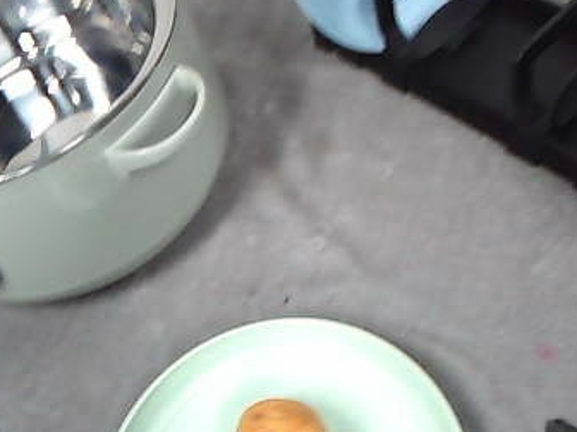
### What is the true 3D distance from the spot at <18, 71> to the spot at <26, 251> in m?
0.185 meters

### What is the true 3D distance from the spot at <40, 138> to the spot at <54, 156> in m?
0.178 meters

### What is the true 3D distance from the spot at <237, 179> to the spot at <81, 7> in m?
0.163 meters

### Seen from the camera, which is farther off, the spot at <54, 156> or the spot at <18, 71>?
The spot at <18, 71>

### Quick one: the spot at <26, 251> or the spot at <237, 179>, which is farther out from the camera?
The spot at <237, 179>

